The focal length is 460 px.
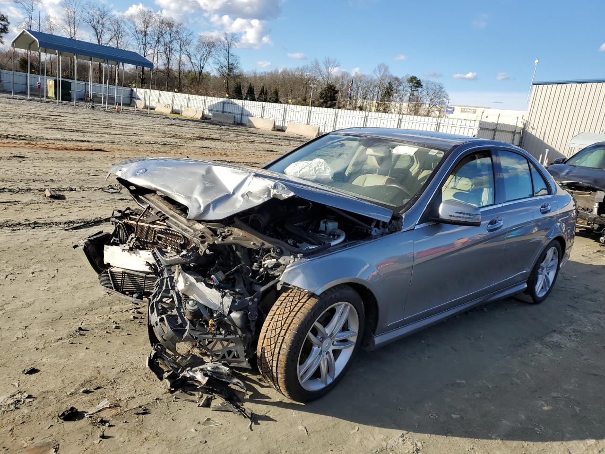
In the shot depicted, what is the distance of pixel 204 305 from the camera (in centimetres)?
297

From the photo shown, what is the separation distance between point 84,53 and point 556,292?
35361 millimetres

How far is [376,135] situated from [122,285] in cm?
274

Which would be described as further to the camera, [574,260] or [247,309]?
[574,260]

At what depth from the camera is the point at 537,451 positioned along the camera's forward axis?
2898mm

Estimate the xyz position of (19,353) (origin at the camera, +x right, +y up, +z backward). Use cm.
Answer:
(-203, -91, -328)

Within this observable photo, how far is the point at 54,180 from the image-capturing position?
362 inches

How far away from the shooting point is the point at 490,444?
9.59ft

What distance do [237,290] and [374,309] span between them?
1.01 metres

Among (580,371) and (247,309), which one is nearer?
(247,309)

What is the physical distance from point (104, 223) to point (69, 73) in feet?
212

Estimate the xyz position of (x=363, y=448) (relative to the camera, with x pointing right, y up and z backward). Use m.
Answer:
(0.36, -1.32, -2.74)

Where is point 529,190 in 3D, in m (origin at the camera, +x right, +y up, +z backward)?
(2.45, 0.39, -4.93)

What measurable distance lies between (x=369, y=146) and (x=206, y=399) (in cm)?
268

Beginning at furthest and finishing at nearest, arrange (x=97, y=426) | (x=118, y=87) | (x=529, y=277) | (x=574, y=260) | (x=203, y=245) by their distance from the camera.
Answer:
(x=118, y=87)
(x=574, y=260)
(x=529, y=277)
(x=203, y=245)
(x=97, y=426)

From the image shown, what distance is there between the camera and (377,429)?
2926mm

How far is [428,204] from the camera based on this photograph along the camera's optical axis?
11.9 feet

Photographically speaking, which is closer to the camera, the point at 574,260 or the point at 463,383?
the point at 463,383

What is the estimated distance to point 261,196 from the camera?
3129 millimetres

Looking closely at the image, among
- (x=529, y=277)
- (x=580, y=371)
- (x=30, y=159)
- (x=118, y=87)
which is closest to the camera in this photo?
(x=580, y=371)

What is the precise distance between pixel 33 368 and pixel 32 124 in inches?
739

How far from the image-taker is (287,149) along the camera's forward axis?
910 inches

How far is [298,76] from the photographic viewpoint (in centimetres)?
7638
